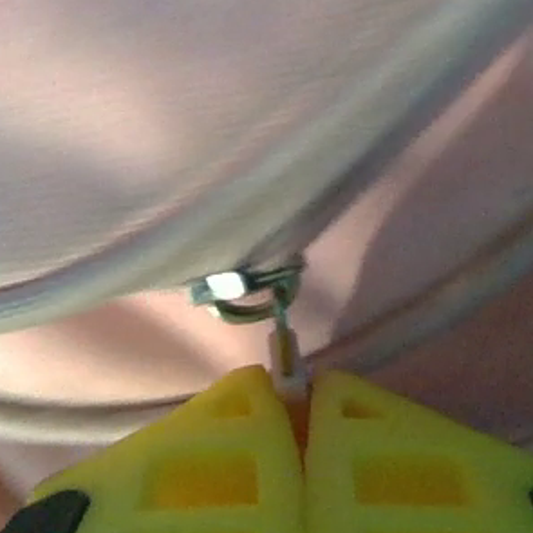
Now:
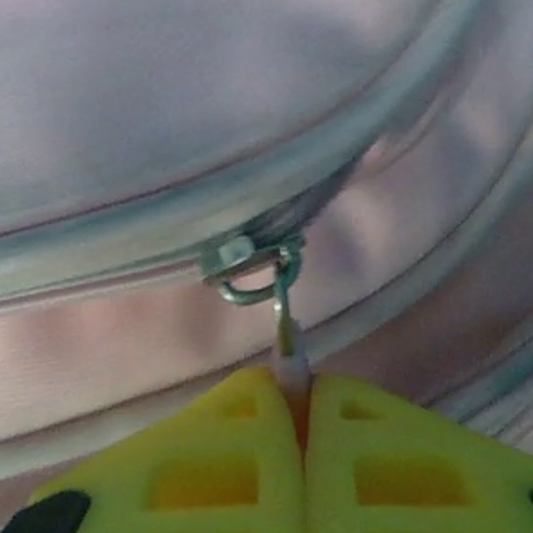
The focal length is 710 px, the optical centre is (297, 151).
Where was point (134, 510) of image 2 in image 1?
on the gripper
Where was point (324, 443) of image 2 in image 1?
on the gripper
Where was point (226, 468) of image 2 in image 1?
on the gripper
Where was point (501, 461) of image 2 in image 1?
on the gripper
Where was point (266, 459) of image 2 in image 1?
on the gripper
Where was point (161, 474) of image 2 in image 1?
on the gripper
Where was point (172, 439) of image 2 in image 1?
on the gripper
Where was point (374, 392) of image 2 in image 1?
on the gripper
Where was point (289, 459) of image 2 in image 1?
on the gripper
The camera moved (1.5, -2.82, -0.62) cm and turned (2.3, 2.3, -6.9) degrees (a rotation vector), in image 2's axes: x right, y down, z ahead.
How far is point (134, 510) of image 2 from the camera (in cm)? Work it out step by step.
Same point in image 1: it moves with the camera, so can't triangulate
Depth: about 6.1 cm
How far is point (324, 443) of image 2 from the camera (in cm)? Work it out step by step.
Same point in image 1: it moves with the camera, so can't triangulate
Depth: about 7.2 cm
